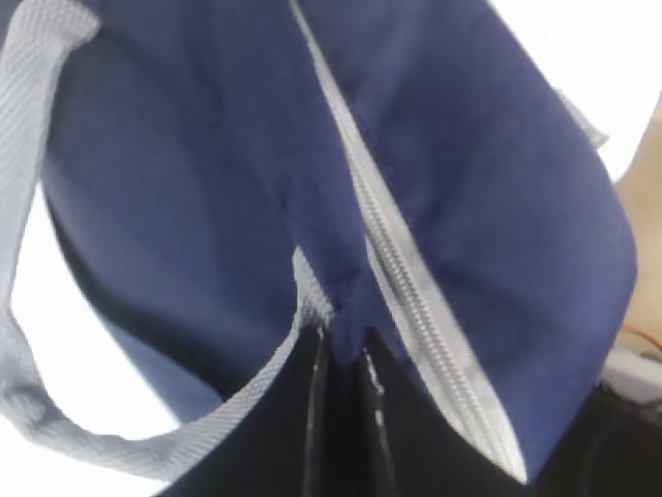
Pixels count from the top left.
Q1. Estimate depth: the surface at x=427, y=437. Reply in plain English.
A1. Around 2.9 inches.

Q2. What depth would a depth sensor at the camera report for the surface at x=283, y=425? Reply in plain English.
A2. The depth is 3.1 inches.

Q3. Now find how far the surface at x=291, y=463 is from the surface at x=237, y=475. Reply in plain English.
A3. That's roughly 0.3 inches.

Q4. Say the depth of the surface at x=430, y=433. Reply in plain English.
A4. The camera is 3.0 inches from the surface at x=430, y=433.

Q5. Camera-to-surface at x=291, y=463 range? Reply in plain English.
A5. Approximately 2.7 inches.

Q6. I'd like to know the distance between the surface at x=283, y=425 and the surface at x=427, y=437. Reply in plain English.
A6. Around 0.8 inches.

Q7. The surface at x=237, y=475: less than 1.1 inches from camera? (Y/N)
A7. N

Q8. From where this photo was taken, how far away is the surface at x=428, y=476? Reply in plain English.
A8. Around 2.5 inches.

